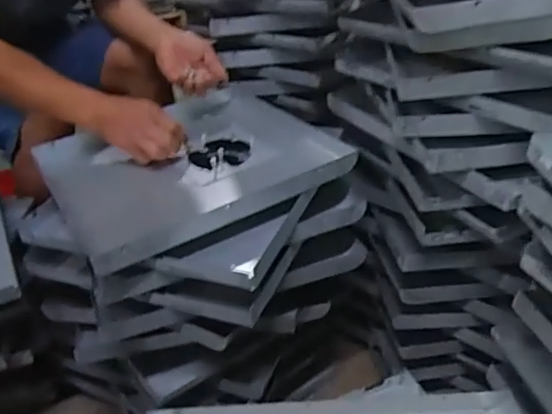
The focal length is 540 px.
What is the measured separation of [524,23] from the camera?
52.7 cm

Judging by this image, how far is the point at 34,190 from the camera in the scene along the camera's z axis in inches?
32.51

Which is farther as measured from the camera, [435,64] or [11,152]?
[11,152]

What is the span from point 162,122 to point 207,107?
17.7cm

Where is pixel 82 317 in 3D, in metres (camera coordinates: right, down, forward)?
(-0.268, 0.154, 0.733)

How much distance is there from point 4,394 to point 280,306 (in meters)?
0.42

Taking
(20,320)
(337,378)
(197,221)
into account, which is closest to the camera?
(197,221)

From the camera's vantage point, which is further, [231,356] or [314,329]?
[314,329]

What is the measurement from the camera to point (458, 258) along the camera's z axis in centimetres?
69.4

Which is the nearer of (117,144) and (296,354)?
(117,144)

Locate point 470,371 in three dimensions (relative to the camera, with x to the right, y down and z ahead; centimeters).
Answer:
(28.6, 24.2, 81.3)

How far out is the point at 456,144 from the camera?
0.63 meters

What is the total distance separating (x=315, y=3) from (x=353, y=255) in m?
0.37

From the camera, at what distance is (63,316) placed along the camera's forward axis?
72.1cm

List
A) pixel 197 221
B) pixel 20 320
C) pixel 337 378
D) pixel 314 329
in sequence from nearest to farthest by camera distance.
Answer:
pixel 197 221, pixel 20 320, pixel 314 329, pixel 337 378

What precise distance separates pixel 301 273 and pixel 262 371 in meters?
0.16

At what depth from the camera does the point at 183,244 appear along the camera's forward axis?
23.63 inches

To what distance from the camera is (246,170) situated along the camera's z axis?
27.73 inches

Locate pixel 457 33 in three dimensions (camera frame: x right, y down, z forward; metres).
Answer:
(0.180, -0.172, 0.546)

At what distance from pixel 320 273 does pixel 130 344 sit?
0.25m

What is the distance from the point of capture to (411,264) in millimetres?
693

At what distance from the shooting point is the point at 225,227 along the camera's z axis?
62.7 cm

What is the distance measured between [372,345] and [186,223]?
0.44 metres
